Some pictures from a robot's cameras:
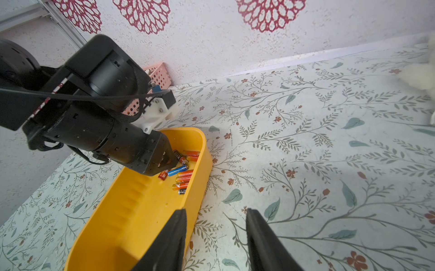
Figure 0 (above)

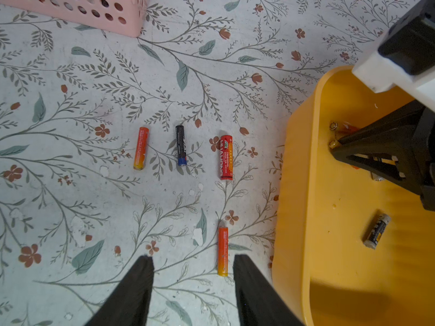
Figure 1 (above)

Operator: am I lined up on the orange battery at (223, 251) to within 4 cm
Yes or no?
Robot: No
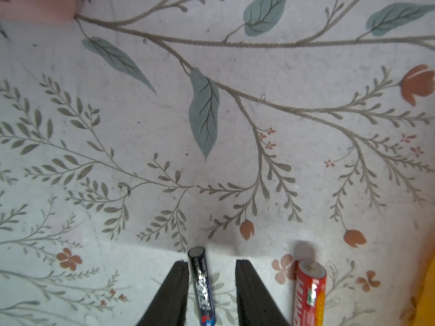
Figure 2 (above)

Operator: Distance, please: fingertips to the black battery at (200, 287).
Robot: Around 2.1 cm
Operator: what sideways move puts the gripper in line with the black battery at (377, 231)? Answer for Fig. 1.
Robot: 19.8 cm right
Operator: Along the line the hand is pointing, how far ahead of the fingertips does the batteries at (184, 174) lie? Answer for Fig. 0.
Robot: Around 17.1 cm
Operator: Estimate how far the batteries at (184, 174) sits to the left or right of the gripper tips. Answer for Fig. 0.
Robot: 6.4 cm left
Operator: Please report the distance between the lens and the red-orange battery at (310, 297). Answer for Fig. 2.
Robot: Around 9.5 cm
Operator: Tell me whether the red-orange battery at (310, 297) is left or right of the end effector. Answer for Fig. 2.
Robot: Right
